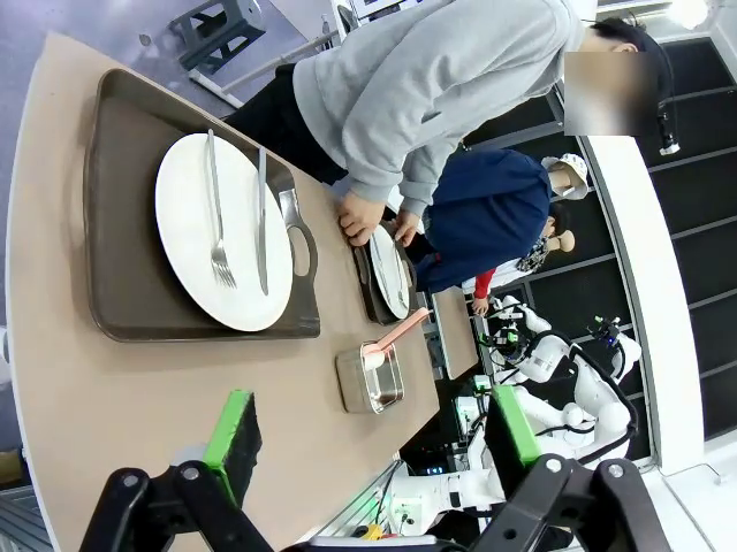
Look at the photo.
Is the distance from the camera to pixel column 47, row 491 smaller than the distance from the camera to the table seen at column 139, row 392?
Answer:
Yes
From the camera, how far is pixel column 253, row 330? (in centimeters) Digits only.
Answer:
48.4
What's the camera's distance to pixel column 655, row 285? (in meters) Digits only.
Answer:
3.363
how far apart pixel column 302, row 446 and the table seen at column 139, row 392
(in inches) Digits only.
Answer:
10.7
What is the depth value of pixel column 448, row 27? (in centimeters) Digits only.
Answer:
61.7
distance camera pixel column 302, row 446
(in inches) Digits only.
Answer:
21.4
